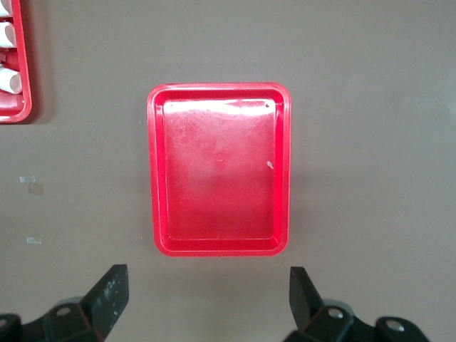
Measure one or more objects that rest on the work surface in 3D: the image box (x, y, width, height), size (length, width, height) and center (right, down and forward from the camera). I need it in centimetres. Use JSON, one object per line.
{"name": "red plastic tray", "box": [147, 83, 144, 173], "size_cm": [33.2, 26.4, 3.0], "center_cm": [-1.5, 0.2, 53.9]}

